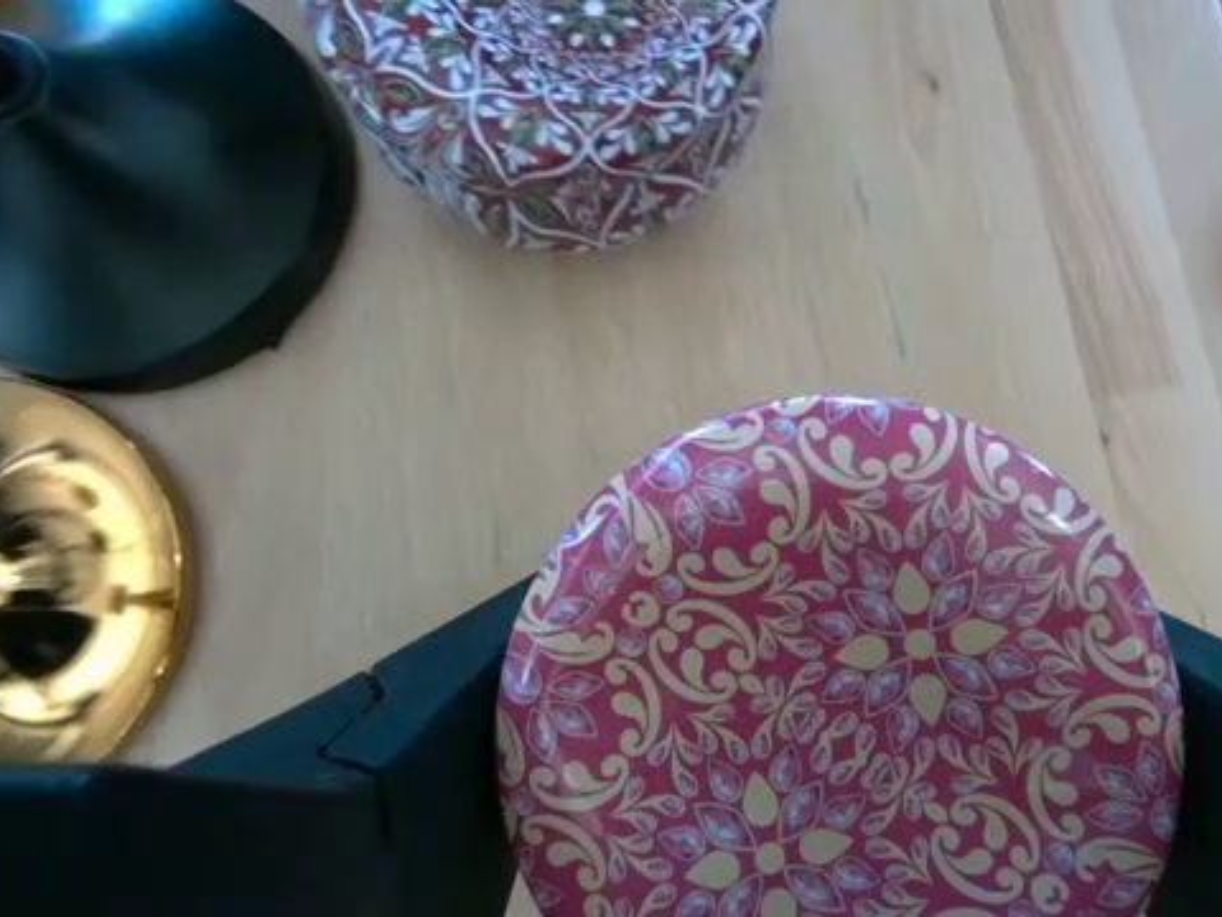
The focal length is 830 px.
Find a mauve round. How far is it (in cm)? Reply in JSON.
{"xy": [548, 115], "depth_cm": 10.2}
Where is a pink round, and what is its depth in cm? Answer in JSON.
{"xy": [838, 648], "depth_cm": 7.6}
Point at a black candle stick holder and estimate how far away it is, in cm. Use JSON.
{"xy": [126, 205], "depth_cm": 12.1}
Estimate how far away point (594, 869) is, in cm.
7.2
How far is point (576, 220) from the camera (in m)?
0.116
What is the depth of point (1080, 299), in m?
0.300
